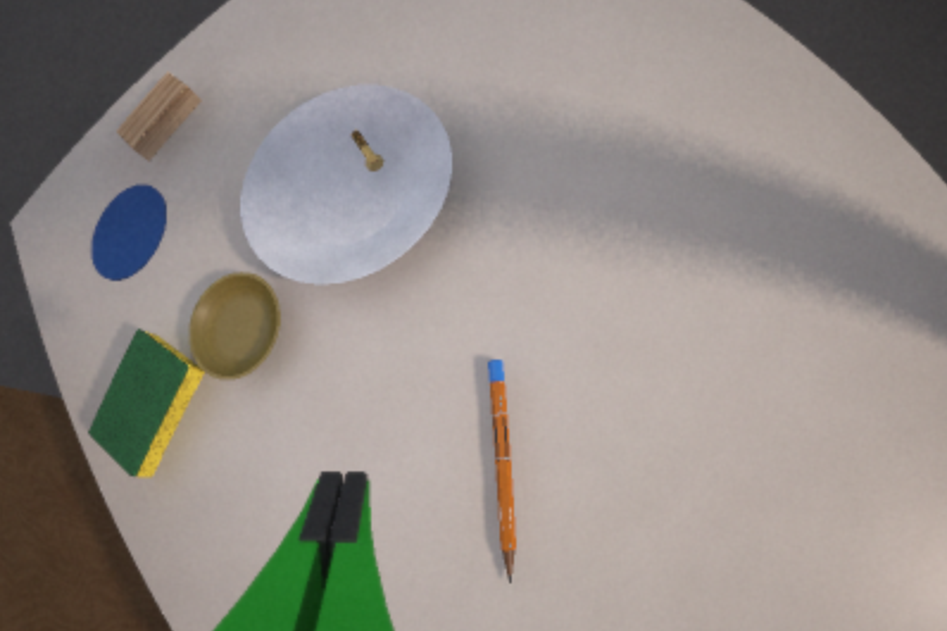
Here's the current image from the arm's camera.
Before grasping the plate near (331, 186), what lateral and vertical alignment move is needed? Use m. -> 0.047 metres to the left; 0.094 metres up
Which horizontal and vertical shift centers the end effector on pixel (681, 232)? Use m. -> 0.205 metres to the right; 0.066 metres up
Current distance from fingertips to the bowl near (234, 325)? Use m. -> 0.321 metres
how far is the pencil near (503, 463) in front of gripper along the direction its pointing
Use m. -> 0.196 metres
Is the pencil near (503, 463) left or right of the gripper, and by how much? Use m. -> 0.075 metres to the right
